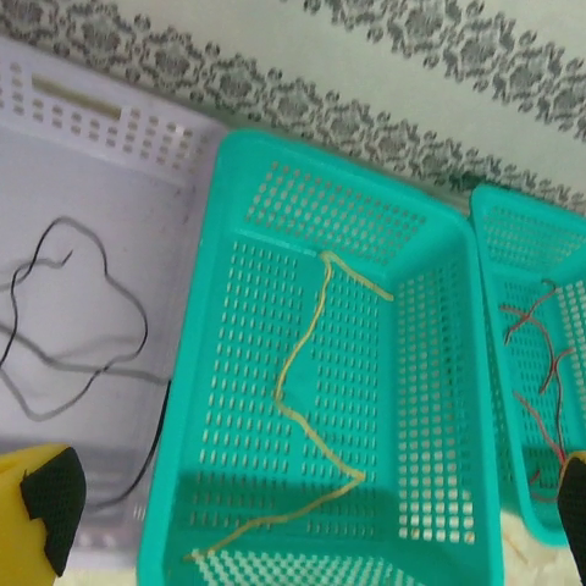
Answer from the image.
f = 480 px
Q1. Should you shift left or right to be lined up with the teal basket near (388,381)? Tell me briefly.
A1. It's right for the teal basket near (388,381).

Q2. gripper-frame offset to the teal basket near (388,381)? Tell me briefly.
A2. Move 70 mm right, 220 mm down and 333 mm forward.

